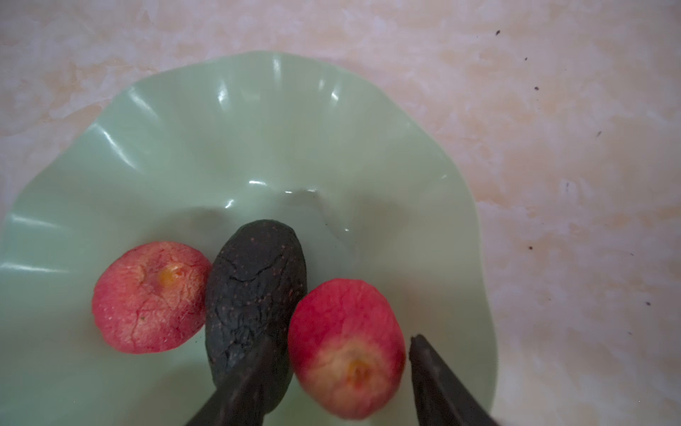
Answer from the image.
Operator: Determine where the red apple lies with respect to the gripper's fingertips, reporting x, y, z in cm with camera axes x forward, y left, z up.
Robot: (1.6, 8.6, 1.4)
